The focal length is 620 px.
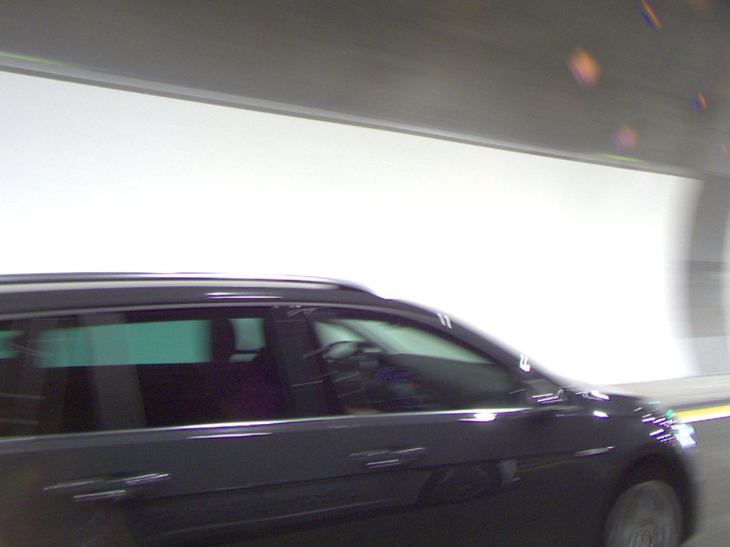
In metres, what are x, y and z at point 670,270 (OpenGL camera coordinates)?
(4.84, 0.05, -9.60)

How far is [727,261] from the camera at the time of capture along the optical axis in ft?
33.8

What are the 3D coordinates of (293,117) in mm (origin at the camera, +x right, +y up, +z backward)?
(-729, 1536, -6452)

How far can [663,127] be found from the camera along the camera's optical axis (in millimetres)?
8799

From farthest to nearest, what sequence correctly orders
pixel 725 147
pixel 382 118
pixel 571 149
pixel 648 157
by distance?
1. pixel 725 147
2. pixel 648 157
3. pixel 571 149
4. pixel 382 118

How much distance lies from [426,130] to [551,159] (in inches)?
79.4

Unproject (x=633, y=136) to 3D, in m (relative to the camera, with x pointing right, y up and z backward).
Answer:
(3.82, 1.87, -8.65)

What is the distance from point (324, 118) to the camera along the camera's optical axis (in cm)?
663

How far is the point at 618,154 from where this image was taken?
8641mm

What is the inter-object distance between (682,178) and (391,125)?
5.18 metres

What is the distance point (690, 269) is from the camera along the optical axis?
9.84m

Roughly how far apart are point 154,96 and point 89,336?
440cm

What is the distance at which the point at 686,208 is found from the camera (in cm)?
959

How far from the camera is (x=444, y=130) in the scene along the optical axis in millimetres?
7337

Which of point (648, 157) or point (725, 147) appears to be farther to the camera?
point (725, 147)

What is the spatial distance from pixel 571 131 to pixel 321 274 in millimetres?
3913

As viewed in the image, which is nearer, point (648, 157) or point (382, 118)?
point (382, 118)

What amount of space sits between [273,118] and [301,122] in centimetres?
30

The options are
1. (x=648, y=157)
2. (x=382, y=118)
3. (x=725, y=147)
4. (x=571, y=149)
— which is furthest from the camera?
(x=725, y=147)

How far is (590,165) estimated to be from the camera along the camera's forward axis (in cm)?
847

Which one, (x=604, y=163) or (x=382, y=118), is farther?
(x=604, y=163)

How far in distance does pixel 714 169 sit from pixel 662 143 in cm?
137

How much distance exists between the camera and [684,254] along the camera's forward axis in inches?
385
